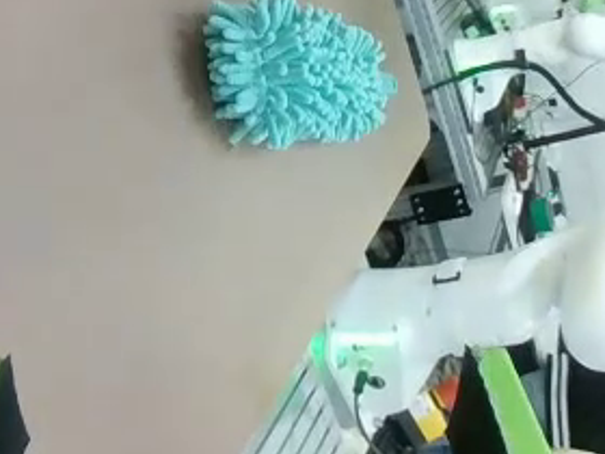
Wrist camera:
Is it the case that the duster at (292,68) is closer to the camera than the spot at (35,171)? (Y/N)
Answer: N.
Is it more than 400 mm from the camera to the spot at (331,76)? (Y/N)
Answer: Y.
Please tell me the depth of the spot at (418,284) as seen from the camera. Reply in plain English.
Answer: It's 931 mm away.
